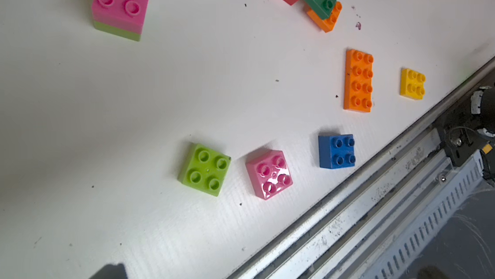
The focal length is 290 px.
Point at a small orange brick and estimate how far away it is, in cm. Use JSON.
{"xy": [358, 61], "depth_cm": 32.9}
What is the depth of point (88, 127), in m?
0.21
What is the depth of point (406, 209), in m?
0.36
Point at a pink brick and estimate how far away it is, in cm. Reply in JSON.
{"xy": [120, 0], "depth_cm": 19.7}
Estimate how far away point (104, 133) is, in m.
0.22
